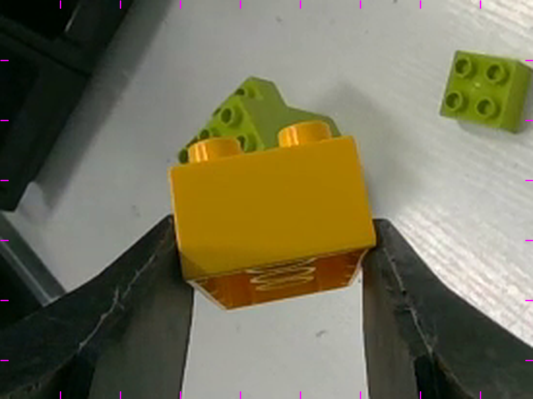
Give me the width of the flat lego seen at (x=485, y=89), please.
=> 1.4 inches
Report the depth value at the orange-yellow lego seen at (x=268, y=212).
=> 4.9 inches
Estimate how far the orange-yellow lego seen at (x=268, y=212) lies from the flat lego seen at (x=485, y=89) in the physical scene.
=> 9.4 inches
